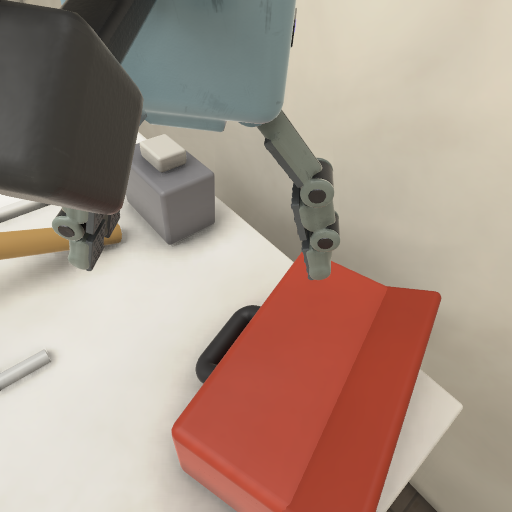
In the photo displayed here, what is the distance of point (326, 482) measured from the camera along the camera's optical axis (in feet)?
0.756

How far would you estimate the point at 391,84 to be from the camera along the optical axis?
1.945 feet

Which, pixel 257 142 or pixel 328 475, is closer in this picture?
pixel 328 475

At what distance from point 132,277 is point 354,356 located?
11.28 inches

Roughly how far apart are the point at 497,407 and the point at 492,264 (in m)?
0.321

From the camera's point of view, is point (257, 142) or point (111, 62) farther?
point (257, 142)

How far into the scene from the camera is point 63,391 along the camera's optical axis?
35.4 cm

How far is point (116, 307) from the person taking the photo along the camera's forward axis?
1.390 feet

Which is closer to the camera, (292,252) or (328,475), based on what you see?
(328,475)

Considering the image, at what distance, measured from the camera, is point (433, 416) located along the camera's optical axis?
1.194 feet

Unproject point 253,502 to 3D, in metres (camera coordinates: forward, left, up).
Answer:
(0.243, 0.002, -0.164)

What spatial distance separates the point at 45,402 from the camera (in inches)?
13.63

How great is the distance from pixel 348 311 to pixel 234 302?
155mm

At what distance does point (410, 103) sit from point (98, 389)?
0.592 meters

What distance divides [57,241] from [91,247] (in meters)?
0.285

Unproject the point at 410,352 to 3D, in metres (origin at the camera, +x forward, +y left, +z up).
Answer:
(0.286, -0.121, -0.076)

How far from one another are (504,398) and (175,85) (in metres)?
0.832

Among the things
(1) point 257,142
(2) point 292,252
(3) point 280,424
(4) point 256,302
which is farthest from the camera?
(2) point 292,252

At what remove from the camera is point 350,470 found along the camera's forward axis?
0.759 feet

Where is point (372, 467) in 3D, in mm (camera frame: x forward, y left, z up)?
(228, -73, -132)

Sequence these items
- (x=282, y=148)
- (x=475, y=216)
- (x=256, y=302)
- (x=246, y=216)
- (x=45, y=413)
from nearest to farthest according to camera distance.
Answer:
(x=282, y=148), (x=45, y=413), (x=256, y=302), (x=475, y=216), (x=246, y=216)

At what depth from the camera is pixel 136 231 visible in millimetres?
511

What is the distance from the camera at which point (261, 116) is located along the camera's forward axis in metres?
0.120
